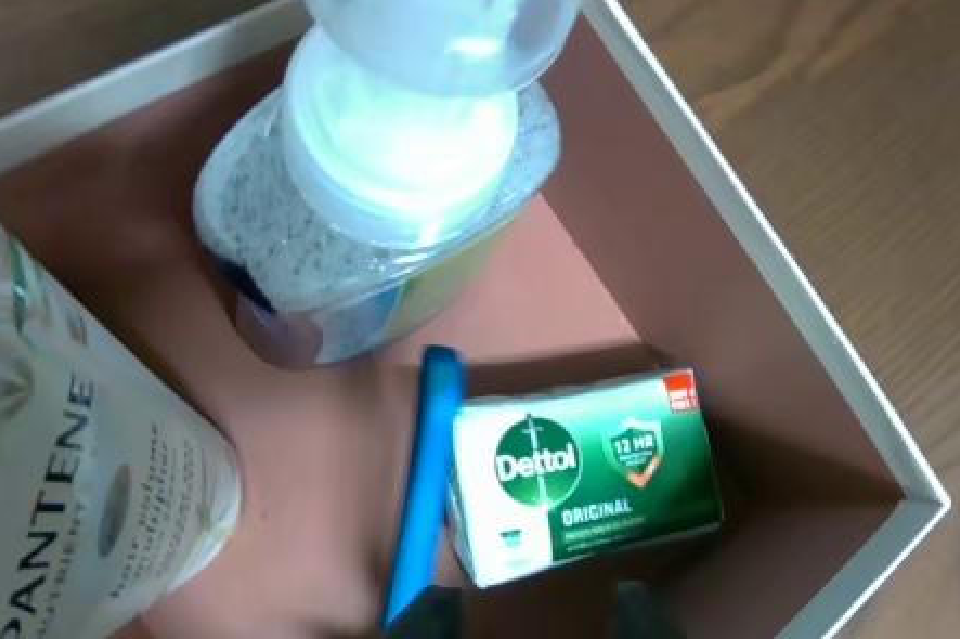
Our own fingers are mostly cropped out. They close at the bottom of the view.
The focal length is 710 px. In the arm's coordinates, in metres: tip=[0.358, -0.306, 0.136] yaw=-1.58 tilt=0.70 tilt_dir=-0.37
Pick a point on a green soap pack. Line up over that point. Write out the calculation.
Green soap pack: at (584, 477)
Spot straight below the gripper: (398, 555)
Offset right in the image ≈ 0.054 m
Offset up in the image ≈ 0.024 m
Image right, in the arm's axes = (cos(yaw), sin(yaw)) = (cos(-1.58), sin(-1.58)) = (-0.009, -1.000)
Image up, in the arm's axes = (-sin(yaw), cos(yaw)) = (1.000, -0.009)
Move = offset right * image right + offset up * image up = 0.054 * (-0.009, -1.000) + 0.024 * (1.000, -0.009) = (0.024, -0.054) m
New position = tip + move = (0.358, -0.306) + (0.024, -0.054) = (0.382, -0.360) m
Distance to move = sqrt(0.024^2 + (-0.054)^2) = 0.059 m
Lined up to begin with (within 0.02 m)? 0.059 >= 0.02, so no
